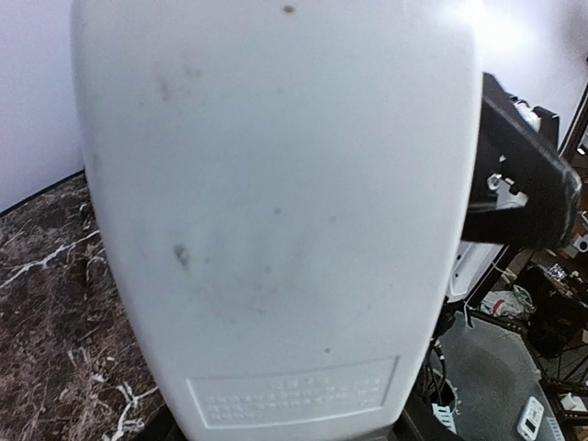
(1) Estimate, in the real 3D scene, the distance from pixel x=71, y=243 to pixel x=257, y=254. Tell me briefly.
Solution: Looks like 51.2 cm.
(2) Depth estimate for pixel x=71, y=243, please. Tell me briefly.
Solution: Around 42.7 cm.
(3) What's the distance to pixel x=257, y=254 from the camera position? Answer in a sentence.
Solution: The camera is 4.8 cm from pixel x=257, y=254.
